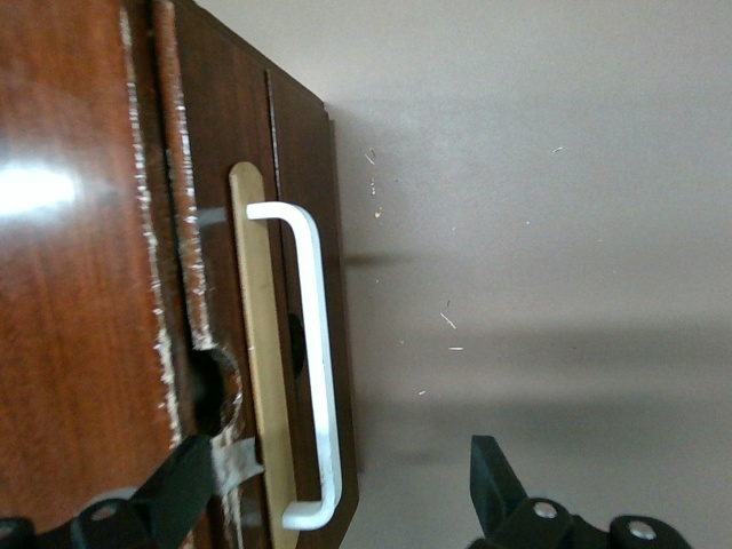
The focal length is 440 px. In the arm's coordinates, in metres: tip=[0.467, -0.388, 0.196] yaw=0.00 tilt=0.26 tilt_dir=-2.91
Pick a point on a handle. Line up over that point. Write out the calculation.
Handle: pixel (318, 378)
Where the gripper would land: (419, 320)
Error right in the image ≈ -0.025 m
Error up in the image ≈ 0.009 m (as if seen from straight overhead; perspective puts the point's pixel below the landing spot)
Image right, in the arm's axes = (cos(yaw), sin(yaw)) = (cos(0.00), sin(0.00)) = (1.000, 0.000)
Image up, in the arm's axes = (-sin(yaw), cos(yaw)) = (0.000, 1.000)
Move = error right * image right + error up * image up = -0.025 * (1.000, 0.000) + 0.009 * (0.000, 1.000) = (-0.025, 0.009) m
New position = tip + move = (0.467, -0.388) + (-0.025, 0.009) = (0.442, -0.379) m
Length of the move = sqrt((-0.025)^2 + 0.009^2) = 0.027 m
Already lined up (within 0.02 m)? 0.027 >= 0.02, so no
